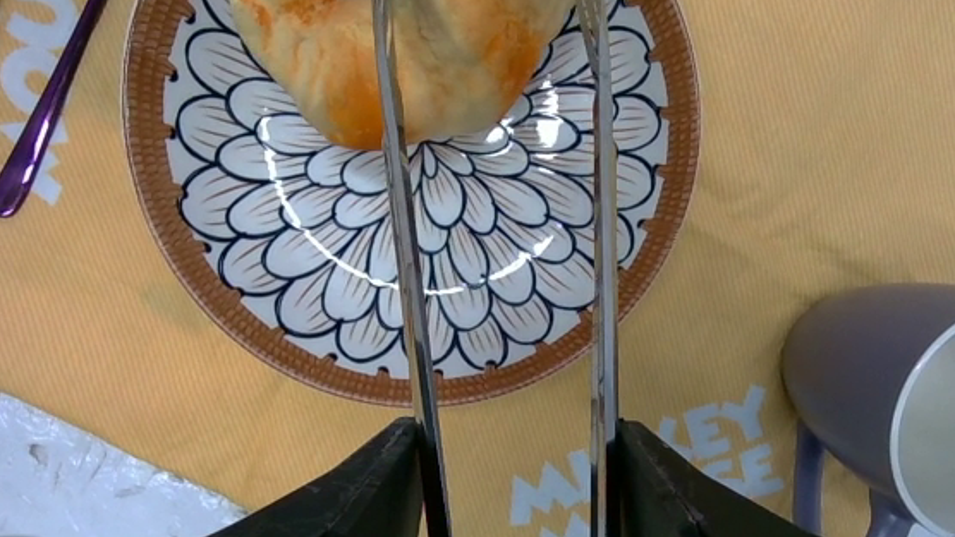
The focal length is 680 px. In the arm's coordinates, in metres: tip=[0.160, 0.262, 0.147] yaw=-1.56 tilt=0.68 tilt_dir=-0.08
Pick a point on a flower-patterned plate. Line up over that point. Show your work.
Flower-patterned plate: at (316, 256)
Where the gripper would land: (498, 335)
Gap right in the image ≈ -0.072 m
Gap up in the image ≈ 0.032 m
Image right, in the arm's axes = (cos(yaw), sin(yaw)) = (cos(-1.56), sin(-1.56)) = (0.011, -1.000)
Image up, in the arm's axes = (-sin(yaw), cos(yaw)) = (1.000, 0.011)
Move = gap right × image right + gap up × image up = -0.072 × (0.011, -1.000) + 0.032 × (1.000, 0.011) = (0.031, 0.072) m
New position = tip + move = (0.160, 0.262) + (0.031, 0.072) = (0.191, 0.334) m
Length of the move = √(0.031² + 0.072²) = 0.078 m
Lined up before moving (within 0.02 m)? 0.078 ≥ 0.02, so no
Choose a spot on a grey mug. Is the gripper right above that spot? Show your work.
Grey mug: at (935, 428)
Where the gripper would land: (498, 335)
Gap right in the image ≈ 0.178 m
Gap up in the image ≈ -0.040 m
Image right, in the arm's axes = (cos(yaw), sin(yaw)) = (cos(-1.56), sin(-1.56)) = (0.011, -1.000)
Image up, in the arm's axes = (-sin(yaw), cos(yaw)) = (1.000, 0.011)
Move = gap right × image right + gap up × image up = 0.178 × (0.011, -1.000) + (-0.040) × (1.000, 0.011) = (-0.038, -0.178) m
New position = tip + move = (0.160, 0.262) + (-0.038, -0.178) = (0.122, 0.084) m
Length of the move = √((-0.038)² + (-0.178)²) = 0.182 m
Lined up (within 0.02 m)? 0.182 ≥ 0.02, so no
